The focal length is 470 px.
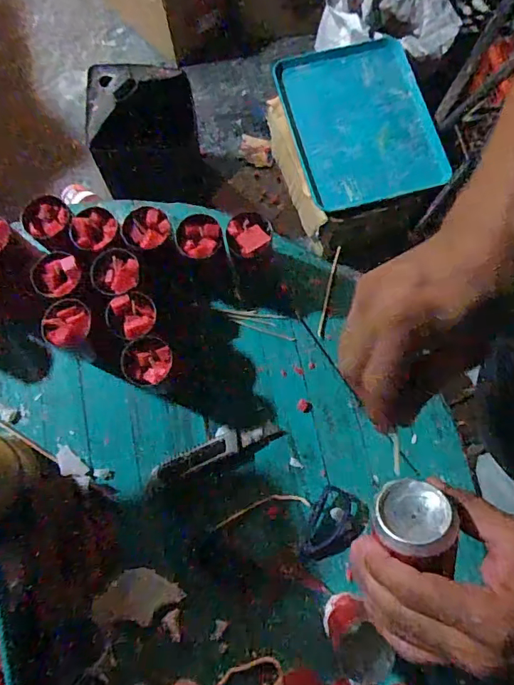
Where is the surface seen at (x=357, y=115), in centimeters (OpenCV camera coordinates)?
(25.4, -57.6, 119.5)

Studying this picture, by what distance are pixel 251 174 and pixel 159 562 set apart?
1.215 m

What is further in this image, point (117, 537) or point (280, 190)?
point (280, 190)

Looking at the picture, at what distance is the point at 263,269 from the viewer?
610mm

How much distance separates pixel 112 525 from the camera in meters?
0.539

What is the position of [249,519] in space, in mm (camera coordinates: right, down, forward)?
(-9, 206, 548)

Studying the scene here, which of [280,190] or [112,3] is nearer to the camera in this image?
[280,190]

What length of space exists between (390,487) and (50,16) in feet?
6.201

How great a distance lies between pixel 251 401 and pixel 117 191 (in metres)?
1.139

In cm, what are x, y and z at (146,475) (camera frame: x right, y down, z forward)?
(-12.9, 15.5, 54.9)

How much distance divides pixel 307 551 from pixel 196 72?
1446 mm

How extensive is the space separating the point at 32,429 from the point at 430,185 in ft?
3.324

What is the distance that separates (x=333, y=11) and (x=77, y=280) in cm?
121.9

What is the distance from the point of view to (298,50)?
1.647 metres

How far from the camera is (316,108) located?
1218mm

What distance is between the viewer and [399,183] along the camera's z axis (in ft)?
3.752

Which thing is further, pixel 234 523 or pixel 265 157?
pixel 265 157

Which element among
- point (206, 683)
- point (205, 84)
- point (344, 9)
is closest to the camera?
point (206, 683)

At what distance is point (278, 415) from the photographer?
57.1 cm

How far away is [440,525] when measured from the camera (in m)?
0.278

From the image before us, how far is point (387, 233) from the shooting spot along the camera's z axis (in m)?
1.195

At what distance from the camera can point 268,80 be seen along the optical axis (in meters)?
1.489

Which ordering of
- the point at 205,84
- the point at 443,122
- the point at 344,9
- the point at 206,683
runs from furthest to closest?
the point at 205,84 → the point at 344,9 → the point at 443,122 → the point at 206,683
